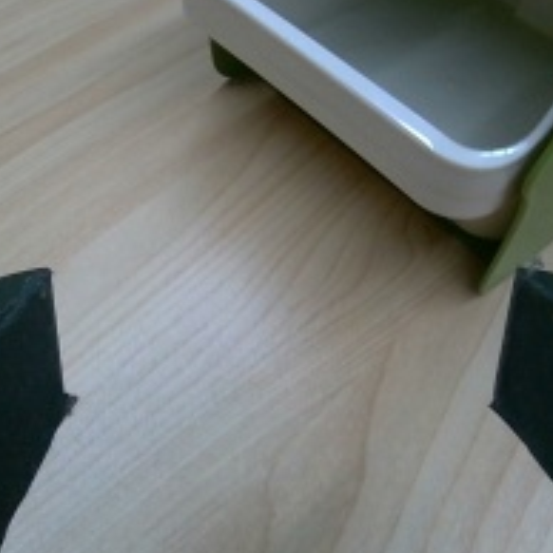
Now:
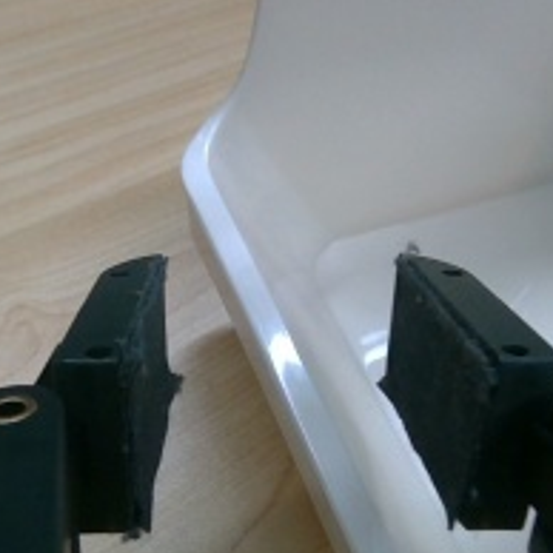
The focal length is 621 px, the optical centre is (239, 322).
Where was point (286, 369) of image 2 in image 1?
moved
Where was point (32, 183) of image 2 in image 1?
out of view
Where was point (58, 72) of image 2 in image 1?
out of view
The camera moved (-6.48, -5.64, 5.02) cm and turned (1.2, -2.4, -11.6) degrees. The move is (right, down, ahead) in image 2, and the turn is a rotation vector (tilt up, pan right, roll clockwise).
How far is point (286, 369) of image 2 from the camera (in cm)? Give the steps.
In image 1: it moved, so can't triangulate
Depth ≈ 11.2 cm
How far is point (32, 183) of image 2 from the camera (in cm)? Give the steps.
In image 1: out of view, so can't triangulate
Depth ≈ 20.2 cm
